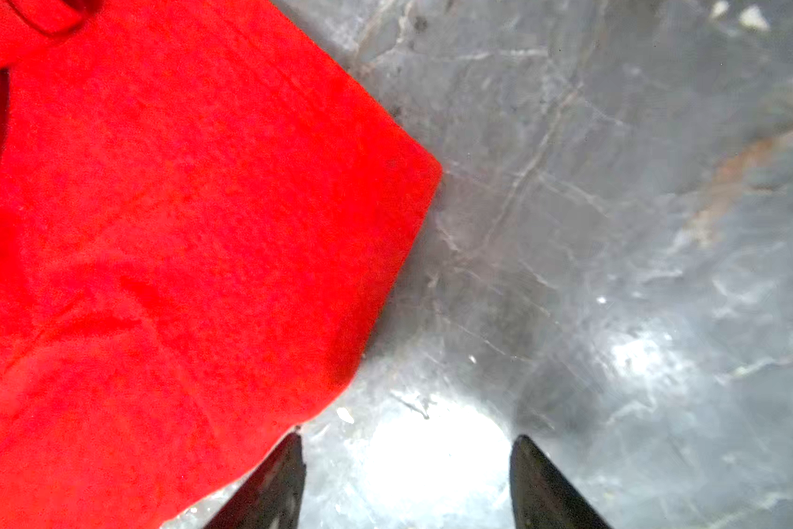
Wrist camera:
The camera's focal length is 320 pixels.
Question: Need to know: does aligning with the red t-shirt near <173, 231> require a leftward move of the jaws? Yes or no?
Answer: yes

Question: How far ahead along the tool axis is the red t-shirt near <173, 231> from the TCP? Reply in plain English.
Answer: About 50 millimetres, forward only.

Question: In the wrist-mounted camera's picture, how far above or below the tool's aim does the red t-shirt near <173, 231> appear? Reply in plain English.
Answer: The red t-shirt near <173, 231> is 46 millimetres up.

